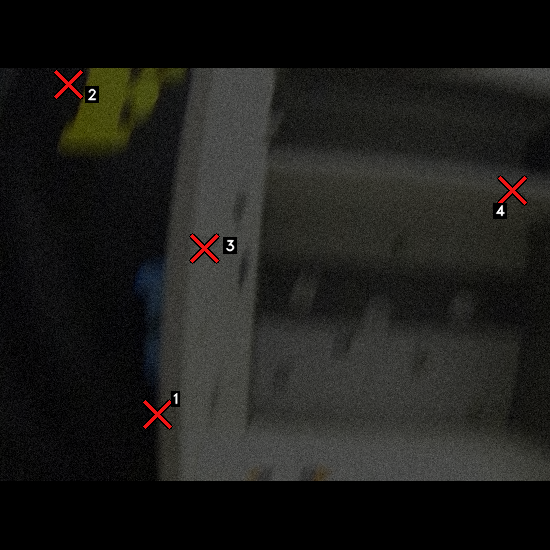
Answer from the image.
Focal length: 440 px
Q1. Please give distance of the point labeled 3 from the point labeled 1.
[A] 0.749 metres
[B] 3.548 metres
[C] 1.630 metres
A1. [A]

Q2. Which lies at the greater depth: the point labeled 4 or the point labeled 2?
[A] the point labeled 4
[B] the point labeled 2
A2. [B]

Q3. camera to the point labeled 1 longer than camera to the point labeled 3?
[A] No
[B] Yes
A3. [B]

